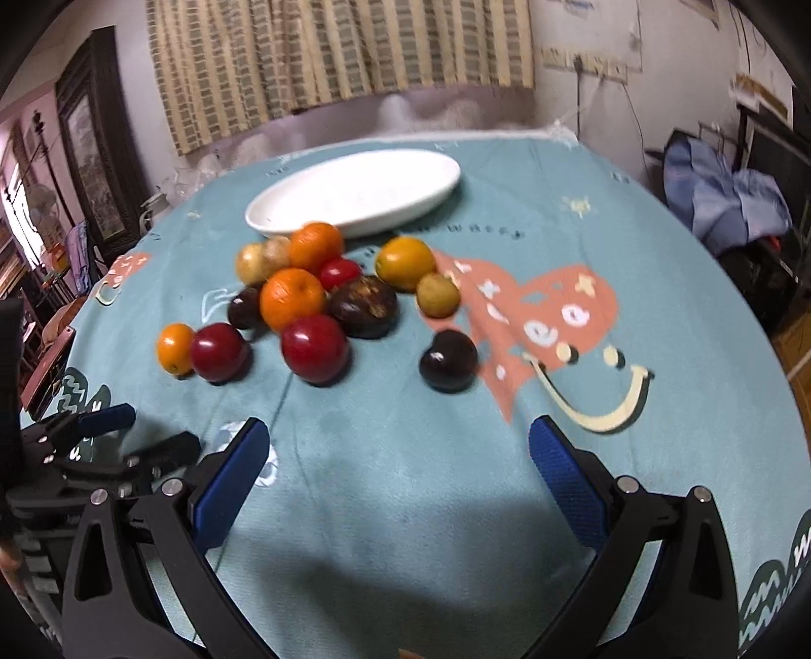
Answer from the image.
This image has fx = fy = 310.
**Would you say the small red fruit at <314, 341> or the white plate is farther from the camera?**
The white plate.

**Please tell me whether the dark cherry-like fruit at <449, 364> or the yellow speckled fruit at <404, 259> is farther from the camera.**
The yellow speckled fruit.

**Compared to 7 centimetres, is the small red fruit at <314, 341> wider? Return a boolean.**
False

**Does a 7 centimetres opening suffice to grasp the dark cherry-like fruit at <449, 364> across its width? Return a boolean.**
True

